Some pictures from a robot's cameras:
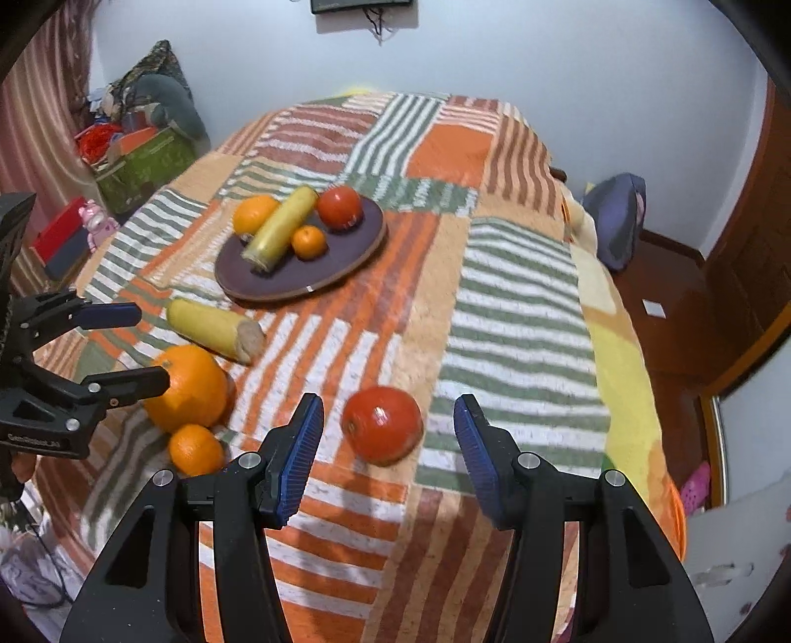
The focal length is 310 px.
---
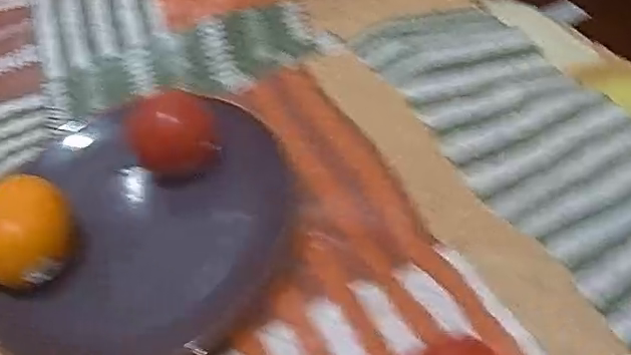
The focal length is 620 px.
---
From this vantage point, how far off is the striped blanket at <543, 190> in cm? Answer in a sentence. The image puts the striped blanket at <543, 190> at a depth of 32.5 cm.
